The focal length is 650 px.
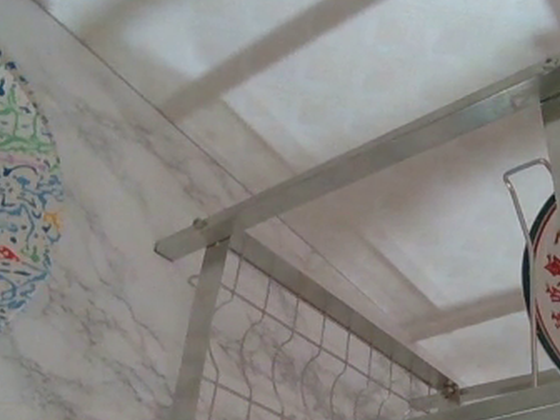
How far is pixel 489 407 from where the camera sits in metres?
0.266

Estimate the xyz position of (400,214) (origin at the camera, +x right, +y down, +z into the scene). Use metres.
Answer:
(0.124, 0.005, 0.660)

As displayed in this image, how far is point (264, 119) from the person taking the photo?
0.608 m

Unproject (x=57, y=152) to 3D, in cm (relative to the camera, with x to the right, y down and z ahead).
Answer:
(-15.6, -3.9, 49.8)

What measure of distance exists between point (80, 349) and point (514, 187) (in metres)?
0.399

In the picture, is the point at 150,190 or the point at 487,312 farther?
the point at 487,312

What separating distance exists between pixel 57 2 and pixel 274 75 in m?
0.178

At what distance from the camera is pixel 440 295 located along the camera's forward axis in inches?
29.40

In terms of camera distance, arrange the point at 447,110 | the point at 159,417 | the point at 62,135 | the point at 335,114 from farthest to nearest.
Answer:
the point at 335,114, the point at 62,135, the point at 159,417, the point at 447,110

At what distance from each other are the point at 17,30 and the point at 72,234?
0.164 metres

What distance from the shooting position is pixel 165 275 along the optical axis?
21.98 inches

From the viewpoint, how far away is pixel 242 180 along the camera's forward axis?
0.674m

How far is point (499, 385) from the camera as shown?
70.1cm

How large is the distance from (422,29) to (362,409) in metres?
0.394

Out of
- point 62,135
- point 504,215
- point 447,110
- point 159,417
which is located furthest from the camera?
point 504,215

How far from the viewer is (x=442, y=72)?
0.526 meters

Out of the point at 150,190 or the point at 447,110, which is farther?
the point at 150,190

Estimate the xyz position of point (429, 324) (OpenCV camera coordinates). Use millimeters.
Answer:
(187, 143, 796)

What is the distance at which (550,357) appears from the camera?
302mm

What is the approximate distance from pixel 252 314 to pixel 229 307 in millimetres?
28

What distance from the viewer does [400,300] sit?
2.532ft

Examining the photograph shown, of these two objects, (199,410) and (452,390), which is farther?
(452,390)

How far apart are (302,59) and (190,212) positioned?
170 mm
